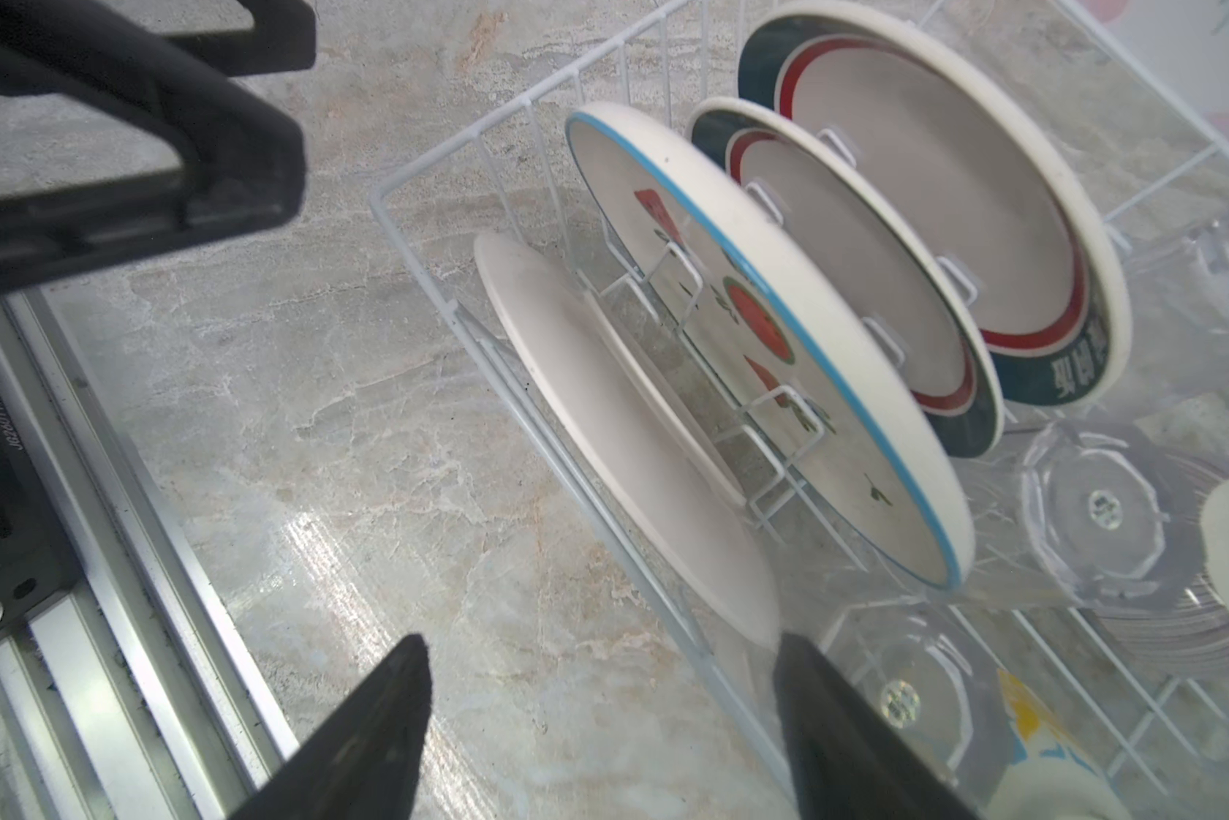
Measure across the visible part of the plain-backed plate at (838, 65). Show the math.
Physical size ≈ 15.4 cm
Edges: (793, 3), (1119, 373)
Size in pixels = √((1119 - 793)² + (373 - 3)²) = 493 px
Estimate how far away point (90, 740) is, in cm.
23.9
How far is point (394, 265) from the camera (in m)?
0.307
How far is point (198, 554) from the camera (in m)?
0.262
